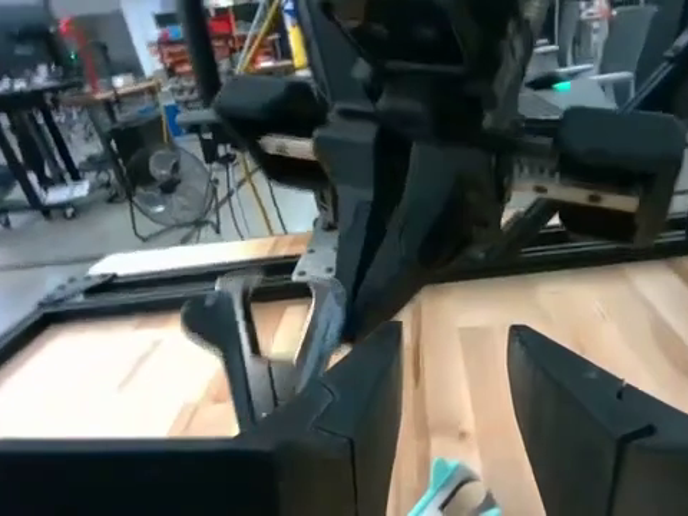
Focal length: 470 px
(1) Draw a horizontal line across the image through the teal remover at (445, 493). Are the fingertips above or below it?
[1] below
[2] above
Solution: [2]
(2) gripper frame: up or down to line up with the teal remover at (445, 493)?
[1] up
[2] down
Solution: [2]
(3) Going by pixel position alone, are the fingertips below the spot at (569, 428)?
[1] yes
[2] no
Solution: [2]
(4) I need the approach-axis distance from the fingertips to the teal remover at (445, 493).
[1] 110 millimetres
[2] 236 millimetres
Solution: [1]
